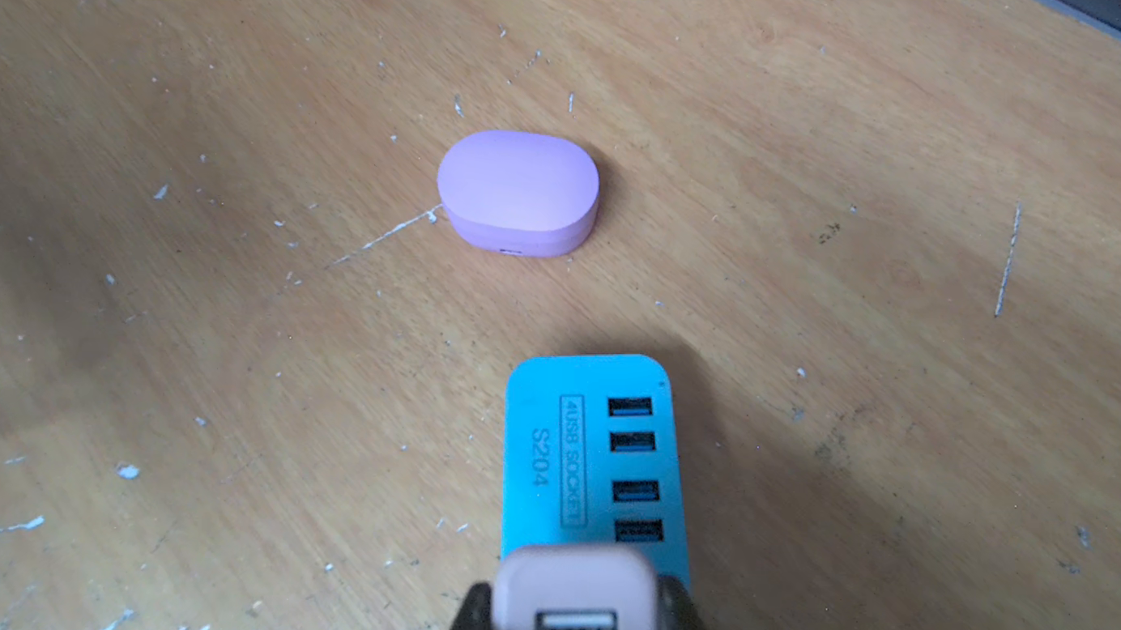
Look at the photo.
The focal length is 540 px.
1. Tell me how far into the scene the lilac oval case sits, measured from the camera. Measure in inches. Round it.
8
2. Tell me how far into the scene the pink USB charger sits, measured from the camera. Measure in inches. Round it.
3
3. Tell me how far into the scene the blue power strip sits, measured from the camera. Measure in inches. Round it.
6
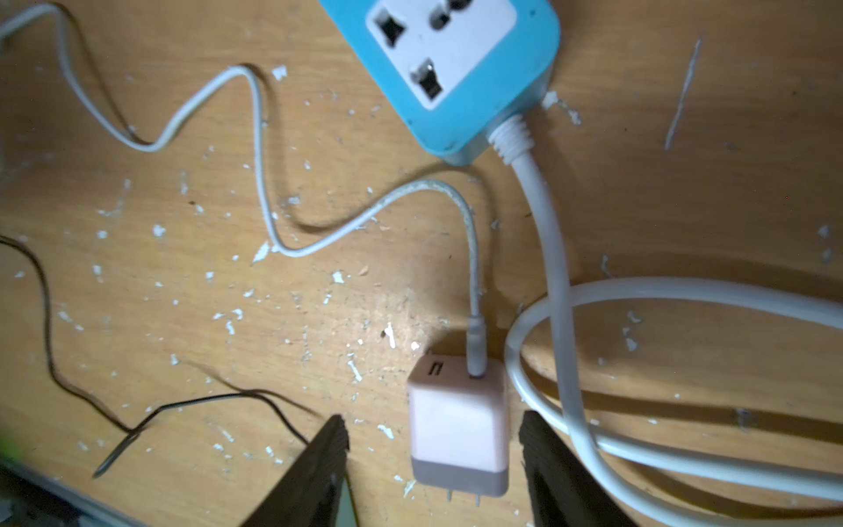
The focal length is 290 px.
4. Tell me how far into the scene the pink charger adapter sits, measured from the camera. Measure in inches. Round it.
4
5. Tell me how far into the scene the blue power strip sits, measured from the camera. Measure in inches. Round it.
3
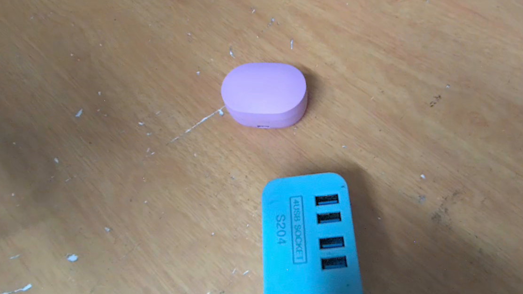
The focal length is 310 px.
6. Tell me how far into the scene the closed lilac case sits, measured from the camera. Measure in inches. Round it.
8
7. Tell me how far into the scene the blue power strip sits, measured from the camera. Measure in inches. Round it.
7
